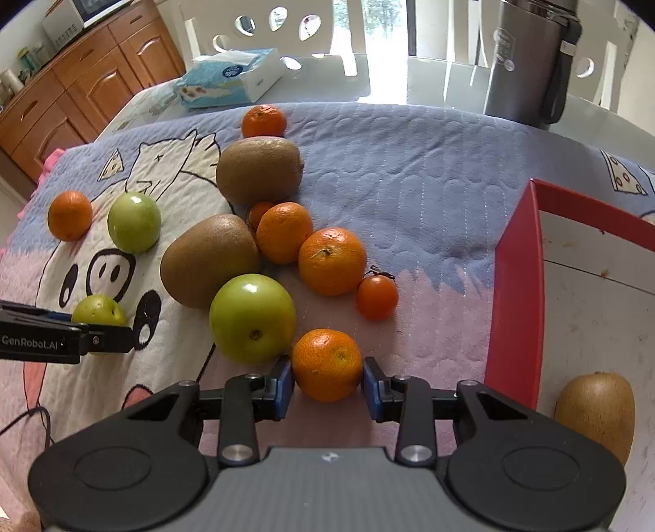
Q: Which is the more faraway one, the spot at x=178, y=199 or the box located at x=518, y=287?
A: The spot at x=178, y=199
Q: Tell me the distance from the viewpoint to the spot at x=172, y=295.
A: 173 millimetres
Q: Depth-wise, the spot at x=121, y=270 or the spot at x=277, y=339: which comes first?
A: The spot at x=277, y=339
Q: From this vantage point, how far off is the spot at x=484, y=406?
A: 77 millimetres
